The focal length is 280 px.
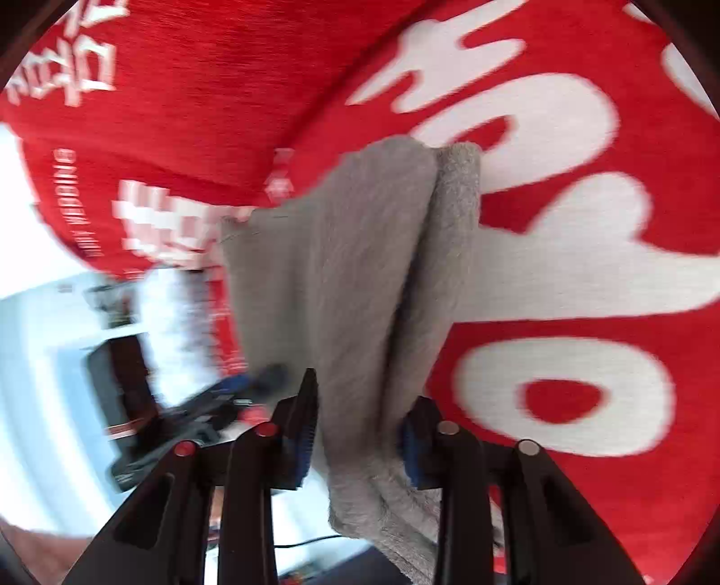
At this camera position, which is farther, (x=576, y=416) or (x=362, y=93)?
(x=362, y=93)

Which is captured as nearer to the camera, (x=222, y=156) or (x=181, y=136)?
(x=181, y=136)

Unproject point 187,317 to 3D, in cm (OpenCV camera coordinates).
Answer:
(-43.9, 2.9, 64.7)

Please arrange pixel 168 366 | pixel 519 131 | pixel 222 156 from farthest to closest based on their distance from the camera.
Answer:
pixel 168 366
pixel 222 156
pixel 519 131

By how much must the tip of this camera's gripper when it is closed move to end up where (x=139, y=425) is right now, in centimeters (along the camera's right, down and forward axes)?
(-15.0, 4.7, 0.9)

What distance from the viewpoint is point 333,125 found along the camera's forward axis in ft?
0.759

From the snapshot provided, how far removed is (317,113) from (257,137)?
0.283ft

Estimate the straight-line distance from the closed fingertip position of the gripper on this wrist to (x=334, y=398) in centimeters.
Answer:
3.3

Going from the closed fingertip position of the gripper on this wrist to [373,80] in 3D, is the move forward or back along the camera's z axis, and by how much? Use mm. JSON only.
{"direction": "forward", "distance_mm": 48}

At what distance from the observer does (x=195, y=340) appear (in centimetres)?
65.3

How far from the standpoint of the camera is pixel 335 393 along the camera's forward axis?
0.317 feet

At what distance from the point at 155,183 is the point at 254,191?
0.199 metres

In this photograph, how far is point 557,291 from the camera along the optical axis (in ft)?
0.317

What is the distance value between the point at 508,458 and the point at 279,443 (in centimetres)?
7.1

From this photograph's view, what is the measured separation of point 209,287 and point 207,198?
0.336 m

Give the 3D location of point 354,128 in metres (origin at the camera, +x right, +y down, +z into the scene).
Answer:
(0.002, -0.156, 0.206)

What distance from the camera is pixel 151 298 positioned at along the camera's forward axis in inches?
26.01

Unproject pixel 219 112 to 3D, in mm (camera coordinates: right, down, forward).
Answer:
(-145, -213, 220)

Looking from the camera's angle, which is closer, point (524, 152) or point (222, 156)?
point (524, 152)

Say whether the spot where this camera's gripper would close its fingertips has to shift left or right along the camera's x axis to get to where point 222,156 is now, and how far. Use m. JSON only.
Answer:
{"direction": "left", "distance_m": 0.180}

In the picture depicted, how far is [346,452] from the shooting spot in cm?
9.8

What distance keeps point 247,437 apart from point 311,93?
313mm

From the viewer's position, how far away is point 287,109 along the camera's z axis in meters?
0.248

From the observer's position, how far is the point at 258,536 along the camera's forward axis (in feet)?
0.131

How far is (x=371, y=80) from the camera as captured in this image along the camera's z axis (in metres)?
0.178

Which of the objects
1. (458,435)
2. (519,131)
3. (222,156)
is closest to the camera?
(458,435)

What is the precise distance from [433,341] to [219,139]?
1.126 ft
